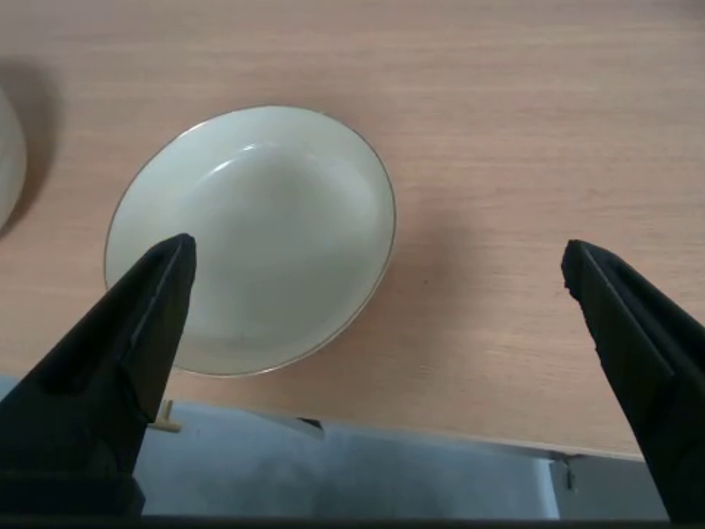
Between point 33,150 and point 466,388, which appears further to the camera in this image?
point 33,150

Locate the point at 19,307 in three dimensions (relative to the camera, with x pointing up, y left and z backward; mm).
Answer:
(-24, 184, -262)

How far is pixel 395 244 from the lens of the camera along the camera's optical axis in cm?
25.0

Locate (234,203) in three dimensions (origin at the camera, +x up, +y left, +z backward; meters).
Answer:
(0.035, 0.068, -0.275)

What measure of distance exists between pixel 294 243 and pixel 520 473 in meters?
0.763

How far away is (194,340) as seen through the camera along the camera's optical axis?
237 millimetres

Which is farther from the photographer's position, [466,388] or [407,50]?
[407,50]

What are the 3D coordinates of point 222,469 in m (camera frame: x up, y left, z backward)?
(-0.403, 0.256, -0.939)

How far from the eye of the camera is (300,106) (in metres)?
0.307

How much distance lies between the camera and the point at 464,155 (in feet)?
0.890

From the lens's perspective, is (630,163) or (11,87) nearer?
(630,163)

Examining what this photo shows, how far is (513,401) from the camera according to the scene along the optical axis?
20.7cm

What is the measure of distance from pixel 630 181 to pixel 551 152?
1.68 inches

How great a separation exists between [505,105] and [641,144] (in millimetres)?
76

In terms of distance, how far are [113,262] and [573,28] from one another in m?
0.315

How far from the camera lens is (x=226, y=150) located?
0.942 feet

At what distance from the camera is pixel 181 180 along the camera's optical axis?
0.922ft

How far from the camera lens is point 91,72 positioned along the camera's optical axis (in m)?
0.352

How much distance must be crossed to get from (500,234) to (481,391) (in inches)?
3.20

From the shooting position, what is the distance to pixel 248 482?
92.1 cm

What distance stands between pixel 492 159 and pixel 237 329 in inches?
6.53
